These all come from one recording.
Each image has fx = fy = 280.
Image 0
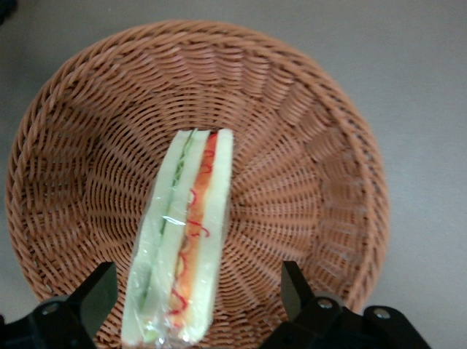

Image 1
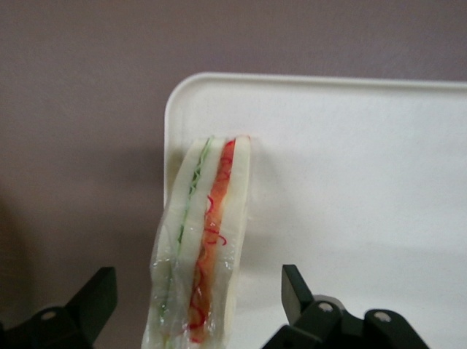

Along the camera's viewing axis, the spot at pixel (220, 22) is 21.5 cm out.
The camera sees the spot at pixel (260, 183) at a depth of 23.0 cm.
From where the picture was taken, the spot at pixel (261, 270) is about 24.3 cm away.
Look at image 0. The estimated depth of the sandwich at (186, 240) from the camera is 16.4 cm.
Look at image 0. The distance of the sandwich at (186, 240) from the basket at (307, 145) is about 13.1 cm.
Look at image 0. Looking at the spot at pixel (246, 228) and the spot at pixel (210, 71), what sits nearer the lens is the spot at pixel (210, 71).
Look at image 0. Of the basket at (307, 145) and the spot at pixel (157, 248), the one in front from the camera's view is the spot at pixel (157, 248).
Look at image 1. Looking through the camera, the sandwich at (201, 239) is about 16.1 cm away.
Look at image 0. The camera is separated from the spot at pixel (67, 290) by 24.5 cm.
